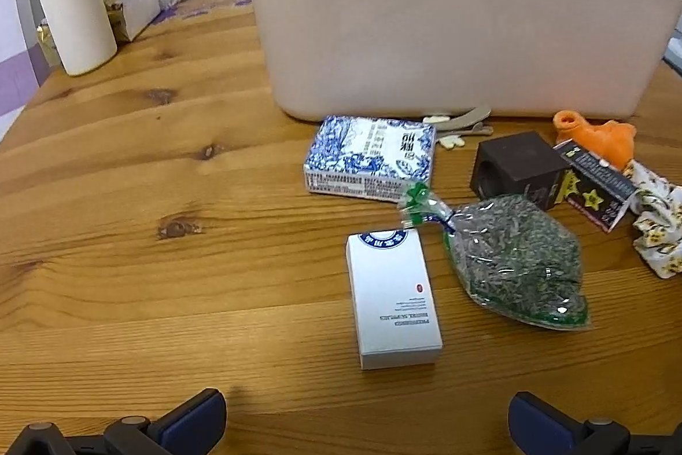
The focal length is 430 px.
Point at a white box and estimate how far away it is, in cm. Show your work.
Location: (393, 299)
Endpoints: (353, 303), (432, 293)
Size in the image = √((432 − 353)² + (303 − 293)²) = 80 px
Actual size ≈ 3.3 cm
Distance = focal length × actual size / size in the image = 430 × 3.3 / 80 = 17.7 cm
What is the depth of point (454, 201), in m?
0.230
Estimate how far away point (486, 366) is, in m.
0.175
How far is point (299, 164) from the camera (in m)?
0.245
